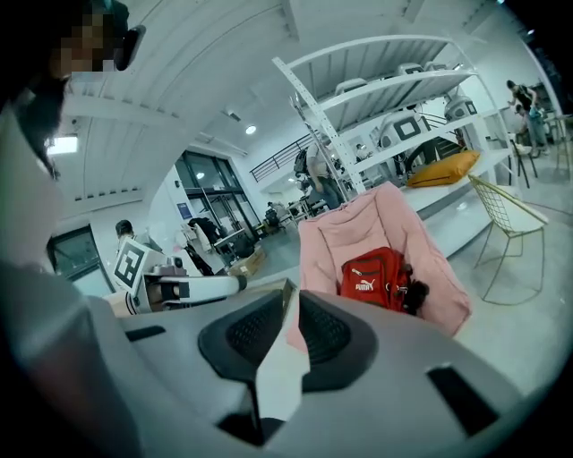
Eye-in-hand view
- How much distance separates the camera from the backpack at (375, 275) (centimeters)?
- Approx. 49.1 centimeters.
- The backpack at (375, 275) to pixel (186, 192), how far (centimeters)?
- Approx. 473.1 centimeters.
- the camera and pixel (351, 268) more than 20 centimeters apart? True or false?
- True.
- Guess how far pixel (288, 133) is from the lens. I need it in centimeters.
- Approx. 562.6 centimeters.
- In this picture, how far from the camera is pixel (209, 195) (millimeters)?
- Approx. 4348 millimeters.
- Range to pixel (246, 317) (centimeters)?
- Approx. 6.8 centimeters.
